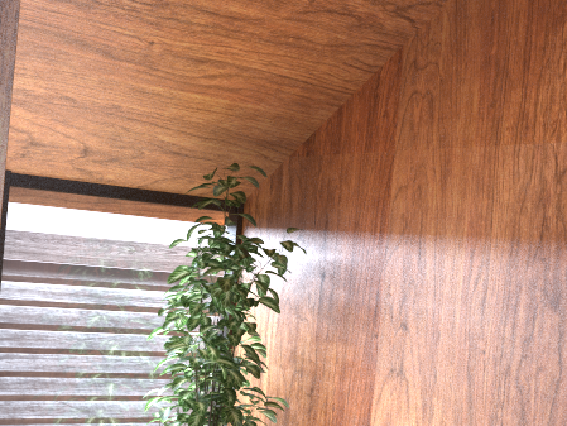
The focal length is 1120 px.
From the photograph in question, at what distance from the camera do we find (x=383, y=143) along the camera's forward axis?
450 centimetres

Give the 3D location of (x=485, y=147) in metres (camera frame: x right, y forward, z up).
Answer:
(0.73, 4.04, 0.23)

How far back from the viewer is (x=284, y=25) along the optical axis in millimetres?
4170

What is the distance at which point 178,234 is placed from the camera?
5.09 metres

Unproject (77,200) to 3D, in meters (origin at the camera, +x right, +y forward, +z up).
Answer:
(-0.88, 4.79, 0.05)

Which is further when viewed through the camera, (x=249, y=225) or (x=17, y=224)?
(x=249, y=225)

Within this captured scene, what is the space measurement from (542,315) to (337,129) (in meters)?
1.37

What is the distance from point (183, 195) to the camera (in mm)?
5077

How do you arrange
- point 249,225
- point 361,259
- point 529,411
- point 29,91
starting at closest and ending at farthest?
point 529,411 → point 29,91 → point 361,259 → point 249,225

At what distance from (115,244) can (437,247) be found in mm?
1494

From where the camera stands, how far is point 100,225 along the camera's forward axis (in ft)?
15.9

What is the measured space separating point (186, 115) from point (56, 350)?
1152mm

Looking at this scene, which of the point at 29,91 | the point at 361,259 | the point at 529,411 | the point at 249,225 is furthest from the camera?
the point at 249,225

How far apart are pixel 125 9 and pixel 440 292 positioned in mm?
1525

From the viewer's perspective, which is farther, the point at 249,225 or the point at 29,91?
the point at 249,225

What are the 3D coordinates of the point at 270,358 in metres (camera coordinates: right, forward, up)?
(-0.06, 4.97, -0.65)

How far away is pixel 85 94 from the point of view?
13.9 feet

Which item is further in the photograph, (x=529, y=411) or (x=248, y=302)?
(x=248, y=302)

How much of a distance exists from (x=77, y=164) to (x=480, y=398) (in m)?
1.91

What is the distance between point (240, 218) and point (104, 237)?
70 centimetres

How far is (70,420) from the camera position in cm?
478

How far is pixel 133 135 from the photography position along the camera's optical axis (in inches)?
180

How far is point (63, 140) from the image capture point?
448 centimetres
